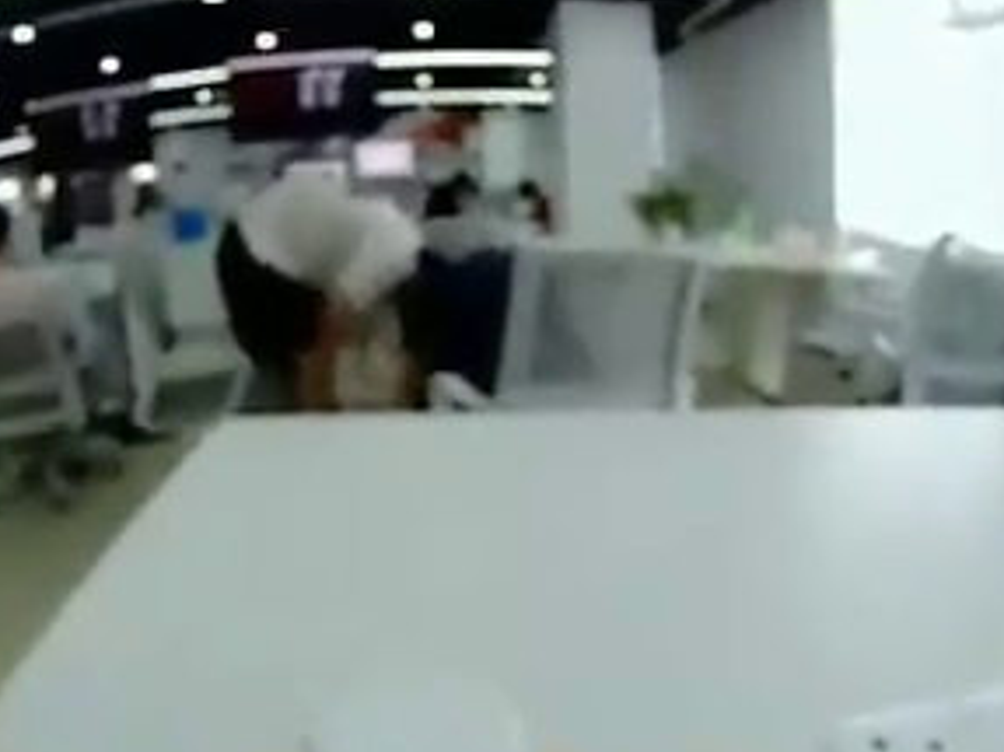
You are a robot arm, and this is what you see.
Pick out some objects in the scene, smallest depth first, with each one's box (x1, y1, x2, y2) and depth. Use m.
white office chair: [427, 245, 703, 409], 1.577 m
green potted plant: [630, 175, 696, 238], 3.121 m

